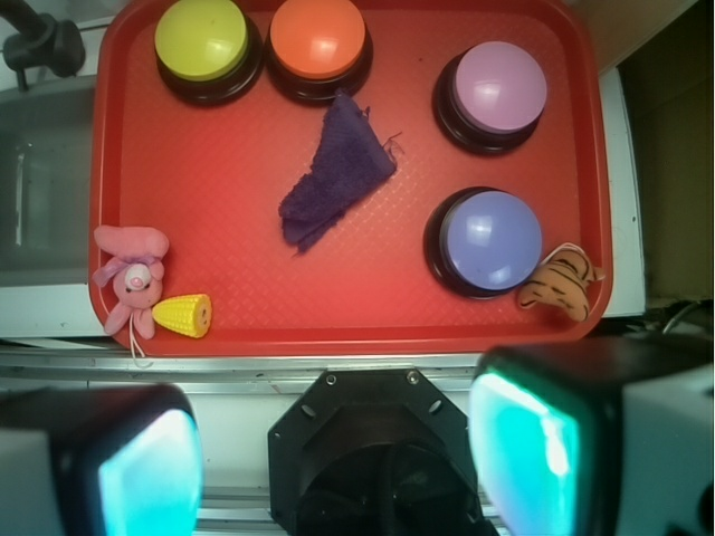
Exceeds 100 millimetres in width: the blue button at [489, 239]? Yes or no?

No

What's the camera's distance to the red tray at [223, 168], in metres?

0.290 metres

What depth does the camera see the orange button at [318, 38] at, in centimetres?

26.7 centimetres

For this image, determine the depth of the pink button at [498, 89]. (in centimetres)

26.2 centimetres

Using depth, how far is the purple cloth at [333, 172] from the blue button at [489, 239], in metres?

0.126 metres

